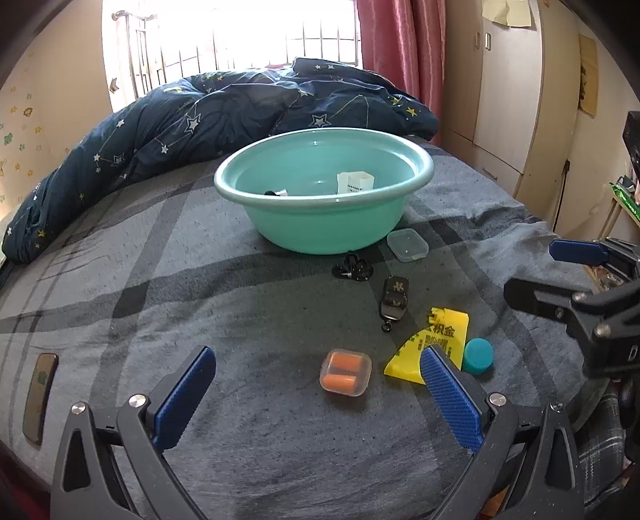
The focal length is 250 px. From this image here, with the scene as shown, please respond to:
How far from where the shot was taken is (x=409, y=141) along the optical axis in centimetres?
29.8

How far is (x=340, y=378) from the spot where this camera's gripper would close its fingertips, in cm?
5.5

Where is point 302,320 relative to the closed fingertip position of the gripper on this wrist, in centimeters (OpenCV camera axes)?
(-1.2, 0.5, 9.0)

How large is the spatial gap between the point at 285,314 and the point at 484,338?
0.625 ft

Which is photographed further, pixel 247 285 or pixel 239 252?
pixel 239 252

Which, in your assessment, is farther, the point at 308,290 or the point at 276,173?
the point at 276,173

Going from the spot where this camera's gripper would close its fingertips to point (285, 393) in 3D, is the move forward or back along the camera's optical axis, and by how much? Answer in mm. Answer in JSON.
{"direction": "forward", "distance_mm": 41}

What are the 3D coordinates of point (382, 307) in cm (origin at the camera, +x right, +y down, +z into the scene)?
(6.1, 2.8, 21.7)

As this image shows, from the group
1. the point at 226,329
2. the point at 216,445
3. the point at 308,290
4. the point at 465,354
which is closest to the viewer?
the point at 216,445

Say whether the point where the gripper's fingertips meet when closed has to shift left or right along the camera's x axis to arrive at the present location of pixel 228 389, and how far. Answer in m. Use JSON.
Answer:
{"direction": "left", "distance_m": 0.070}

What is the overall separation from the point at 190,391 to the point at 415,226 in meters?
0.309

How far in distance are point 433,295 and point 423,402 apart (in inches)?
4.40

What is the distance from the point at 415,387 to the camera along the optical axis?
16.4cm

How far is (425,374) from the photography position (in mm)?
103

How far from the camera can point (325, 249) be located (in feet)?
0.863

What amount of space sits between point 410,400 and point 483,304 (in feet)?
0.431

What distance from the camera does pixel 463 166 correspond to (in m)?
0.441

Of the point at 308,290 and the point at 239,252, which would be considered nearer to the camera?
the point at 308,290

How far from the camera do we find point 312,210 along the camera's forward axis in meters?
0.191

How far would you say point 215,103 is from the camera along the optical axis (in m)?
0.484

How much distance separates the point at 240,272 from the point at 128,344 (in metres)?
0.157

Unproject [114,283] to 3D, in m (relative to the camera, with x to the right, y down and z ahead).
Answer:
(-0.301, 0.009, 0.277)

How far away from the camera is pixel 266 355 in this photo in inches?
7.74

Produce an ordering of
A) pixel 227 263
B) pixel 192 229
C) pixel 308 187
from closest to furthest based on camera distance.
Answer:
pixel 227 263
pixel 192 229
pixel 308 187

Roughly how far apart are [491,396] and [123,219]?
0.631m

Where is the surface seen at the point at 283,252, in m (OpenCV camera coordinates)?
(-0.038, -0.029, 0.287)

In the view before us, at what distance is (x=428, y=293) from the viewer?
0.231 metres
